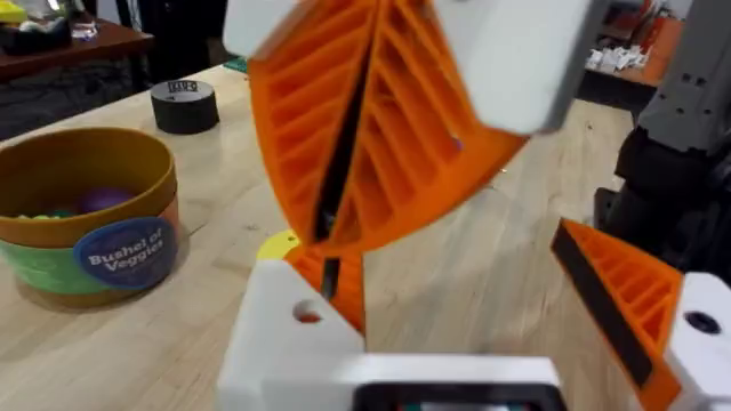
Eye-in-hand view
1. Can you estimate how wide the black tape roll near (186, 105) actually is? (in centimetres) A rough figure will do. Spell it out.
Nine centimetres.
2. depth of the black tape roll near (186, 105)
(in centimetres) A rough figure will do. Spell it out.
Fifty-seven centimetres.
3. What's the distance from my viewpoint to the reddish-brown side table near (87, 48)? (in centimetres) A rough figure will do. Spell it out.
One hundred twenty centimetres.
